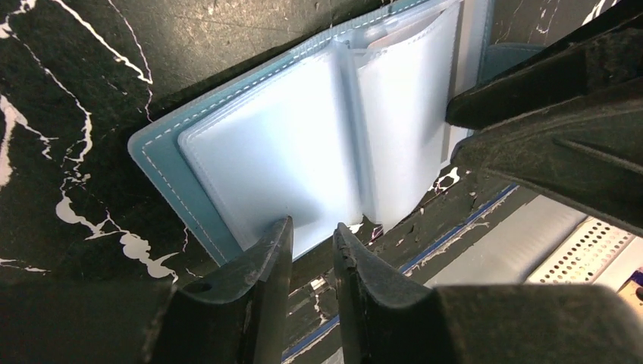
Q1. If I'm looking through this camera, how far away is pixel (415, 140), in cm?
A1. roughly 15.3 cm

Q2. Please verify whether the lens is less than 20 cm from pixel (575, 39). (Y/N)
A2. Y

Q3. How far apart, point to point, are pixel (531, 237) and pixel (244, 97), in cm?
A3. roughly 55.0 cm

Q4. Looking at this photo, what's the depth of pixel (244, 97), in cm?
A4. roughly 10.8 cm

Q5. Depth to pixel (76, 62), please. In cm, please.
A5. roughly 8.1 cm

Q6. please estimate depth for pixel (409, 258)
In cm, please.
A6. roughly 27.6 cm

